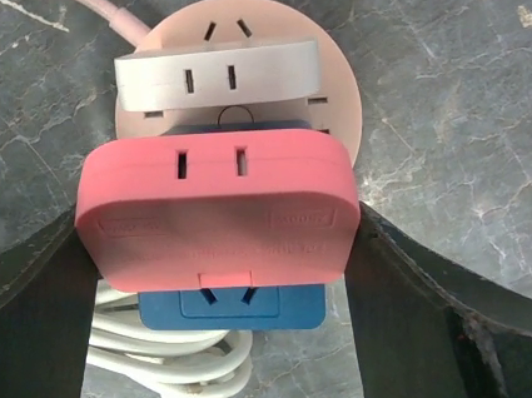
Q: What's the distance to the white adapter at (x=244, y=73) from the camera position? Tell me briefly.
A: 6.3 in.
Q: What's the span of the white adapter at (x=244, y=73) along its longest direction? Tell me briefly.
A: It measures roughly 2.4 in.
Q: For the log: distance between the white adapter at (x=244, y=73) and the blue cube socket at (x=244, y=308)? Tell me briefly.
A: About 3.0 in.
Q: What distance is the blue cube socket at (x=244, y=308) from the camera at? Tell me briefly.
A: Depth: 7.0 in.
